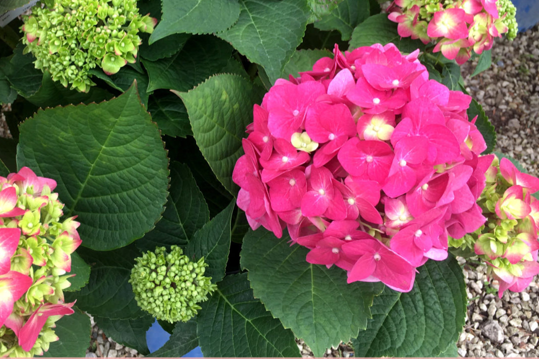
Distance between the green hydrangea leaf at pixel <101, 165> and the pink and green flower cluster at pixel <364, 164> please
roughly 16.4 cm
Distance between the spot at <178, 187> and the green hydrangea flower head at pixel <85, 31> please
roughly 13.5 cm
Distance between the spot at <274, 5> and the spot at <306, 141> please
roughly 11.7 cm
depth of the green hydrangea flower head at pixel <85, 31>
48.7 cm.
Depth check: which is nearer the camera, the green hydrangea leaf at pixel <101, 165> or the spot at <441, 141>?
That's the spot at <441, 141>.
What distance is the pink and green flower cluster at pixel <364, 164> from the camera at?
Around 42.6 cm.
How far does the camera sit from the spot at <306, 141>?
Somewhere near 43.8 cm.
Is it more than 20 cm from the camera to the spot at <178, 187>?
Yes.
